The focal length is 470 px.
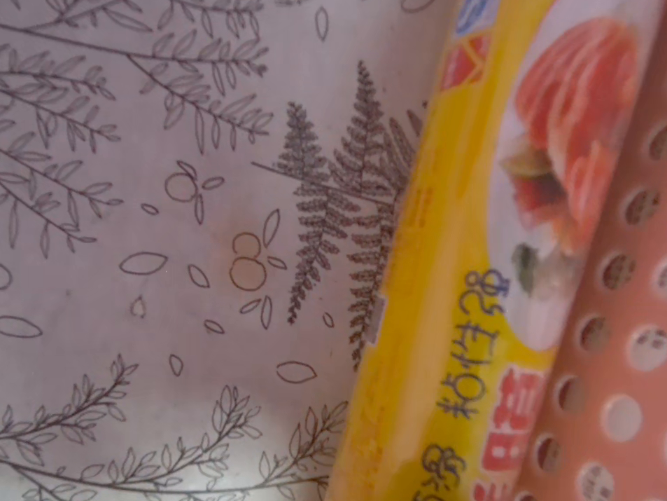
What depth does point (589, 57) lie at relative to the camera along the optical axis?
0.288 feet

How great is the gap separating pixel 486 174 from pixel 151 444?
3.64 inches

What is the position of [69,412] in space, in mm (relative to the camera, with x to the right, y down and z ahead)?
(-61, 35, 103)

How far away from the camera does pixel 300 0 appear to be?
112 mm

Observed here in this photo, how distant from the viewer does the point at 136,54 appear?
0.105 m

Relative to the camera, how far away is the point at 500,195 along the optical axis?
0.285 feet

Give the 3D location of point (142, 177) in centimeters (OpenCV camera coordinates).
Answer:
(-4.2, -1.4, 10.6)

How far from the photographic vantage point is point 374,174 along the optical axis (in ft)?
0.384

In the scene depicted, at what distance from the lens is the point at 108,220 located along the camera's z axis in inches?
4.10

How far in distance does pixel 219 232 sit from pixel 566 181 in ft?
0.236

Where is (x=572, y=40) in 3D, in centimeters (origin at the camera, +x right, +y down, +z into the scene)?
(4.1, -3.3, 8.7)

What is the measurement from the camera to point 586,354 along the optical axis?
10.4 cm

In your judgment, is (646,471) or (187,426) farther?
(187,426)

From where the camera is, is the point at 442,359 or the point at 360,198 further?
the point at 360,198

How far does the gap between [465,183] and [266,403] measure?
0.066m

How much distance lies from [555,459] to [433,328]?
0.044m

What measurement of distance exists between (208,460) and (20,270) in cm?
5.9

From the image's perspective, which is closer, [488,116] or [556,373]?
[488,116]

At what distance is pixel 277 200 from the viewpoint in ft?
0.368

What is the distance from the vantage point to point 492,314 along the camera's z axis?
8.6cm

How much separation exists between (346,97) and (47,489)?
111 millimetres
